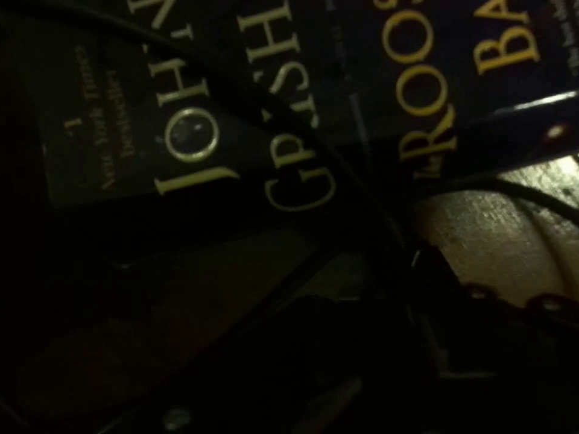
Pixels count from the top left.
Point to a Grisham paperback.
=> x=354, y=78
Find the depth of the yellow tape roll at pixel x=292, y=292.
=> I can't tell, because I don't see any yellow tape roll.
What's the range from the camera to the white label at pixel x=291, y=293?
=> I can't spot any white label.
